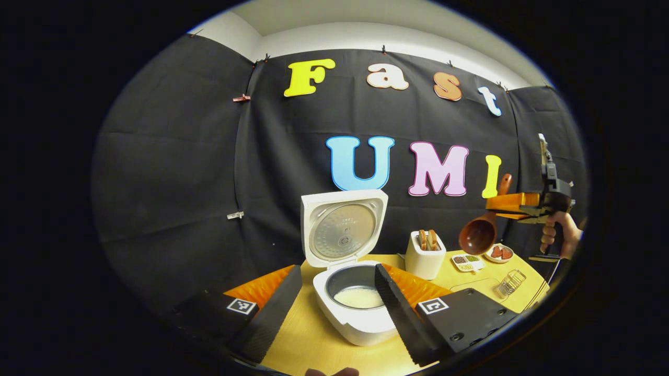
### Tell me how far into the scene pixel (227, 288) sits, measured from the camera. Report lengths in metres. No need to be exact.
Roughly 0.62 m.

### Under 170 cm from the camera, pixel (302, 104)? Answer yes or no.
yes

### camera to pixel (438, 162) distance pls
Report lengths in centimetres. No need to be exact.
About 72 cm.

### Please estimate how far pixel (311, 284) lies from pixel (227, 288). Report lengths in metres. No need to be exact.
My estimate is 0.54 m.

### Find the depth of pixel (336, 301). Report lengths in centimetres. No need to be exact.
That's 31 cm.

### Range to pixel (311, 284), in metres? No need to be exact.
It's 0.54 m away.

